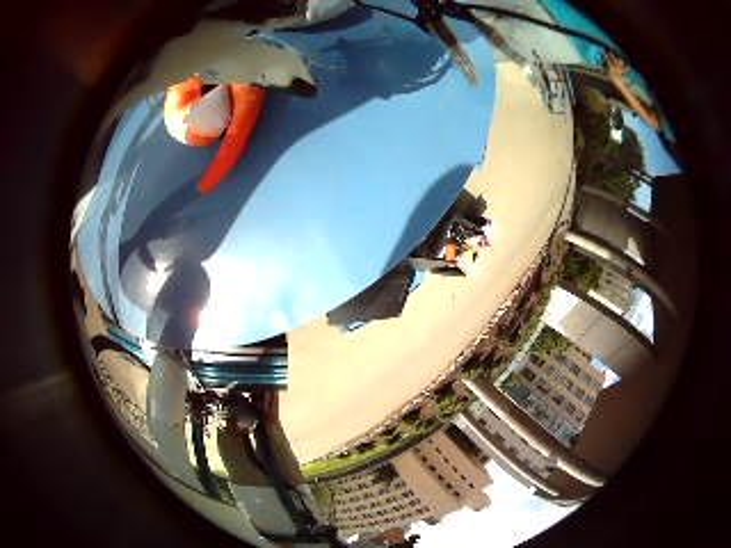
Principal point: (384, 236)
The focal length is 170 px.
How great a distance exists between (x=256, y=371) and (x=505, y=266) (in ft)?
10.959

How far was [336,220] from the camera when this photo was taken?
203 millimetres

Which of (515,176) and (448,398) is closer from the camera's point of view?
(515,176)

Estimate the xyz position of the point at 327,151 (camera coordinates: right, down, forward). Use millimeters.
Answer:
(-58, -110, 165)

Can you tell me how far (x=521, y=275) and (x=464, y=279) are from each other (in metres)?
3.112

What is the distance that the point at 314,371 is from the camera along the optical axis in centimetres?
135.6

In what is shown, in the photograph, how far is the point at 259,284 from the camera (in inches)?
7.24

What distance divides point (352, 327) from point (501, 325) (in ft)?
16.739

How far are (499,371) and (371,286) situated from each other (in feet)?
20.982

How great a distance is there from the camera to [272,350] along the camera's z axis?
27.3 centimetres

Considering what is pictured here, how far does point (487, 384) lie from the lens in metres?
3.299

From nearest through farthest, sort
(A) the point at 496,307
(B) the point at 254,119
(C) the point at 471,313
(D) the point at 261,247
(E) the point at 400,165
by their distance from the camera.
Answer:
(B) the point at 254,119
(D) the point at 261,247
(E) the point at 400,165
(C) the point at 471,313
(A) the point at 496,307

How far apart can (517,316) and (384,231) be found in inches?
233.71

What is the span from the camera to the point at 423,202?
255 millimetres

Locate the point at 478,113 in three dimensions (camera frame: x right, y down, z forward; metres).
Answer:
(0.179, -0.257, 0.230)

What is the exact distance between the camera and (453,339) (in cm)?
265.8

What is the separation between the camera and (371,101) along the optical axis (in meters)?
0.159

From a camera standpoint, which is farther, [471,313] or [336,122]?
[471,313]

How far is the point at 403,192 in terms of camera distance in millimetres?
232

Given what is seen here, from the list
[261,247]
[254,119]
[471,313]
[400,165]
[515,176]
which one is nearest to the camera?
[254,119]

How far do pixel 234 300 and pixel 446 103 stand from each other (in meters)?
0.409

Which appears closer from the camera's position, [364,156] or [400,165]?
[364,156]

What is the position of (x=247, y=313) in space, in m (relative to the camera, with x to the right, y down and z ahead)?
(-0.181, 0.083, 0.188)
